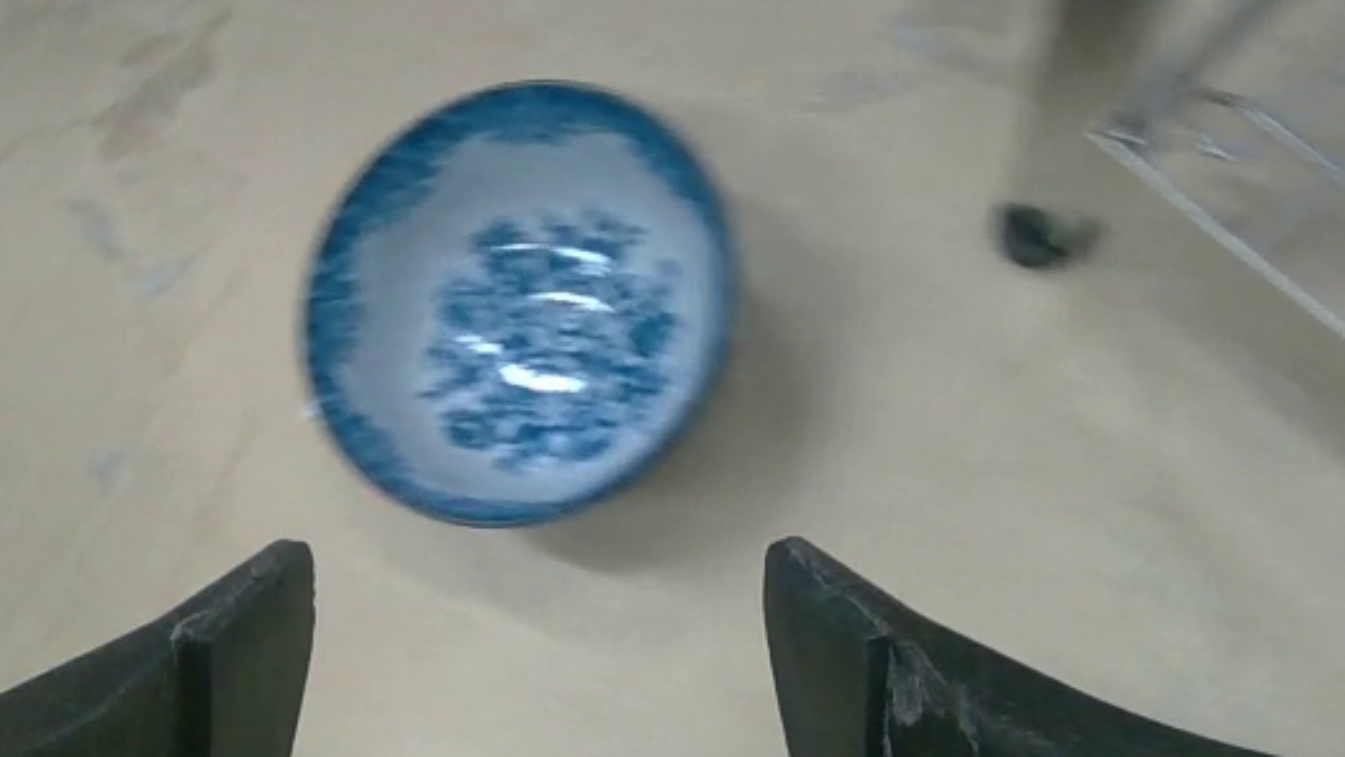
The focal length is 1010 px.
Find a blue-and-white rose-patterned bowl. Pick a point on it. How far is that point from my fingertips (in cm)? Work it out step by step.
Where the fingertips would meet: pixel (537, 562), depth ≈ 15.0 cm
Blue-and-white rose-patterned bowl: pixel (519, 301), depth ≈ 30.1 cm
Ahead = object depth - fingertip depth = 30.1 - 15.0 = 15.1 cm
Right of the fingertips ≈ -0.7 cm
Down from the fingertips ≈ -6.2 cm
Distance = √(ahead² + right² + down²) = √(15.1² + (-0.7)² + (-6.2)²) = 16.3 cm
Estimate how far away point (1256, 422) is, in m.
0.244
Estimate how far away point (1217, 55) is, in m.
0.264
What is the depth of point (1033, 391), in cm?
26.3
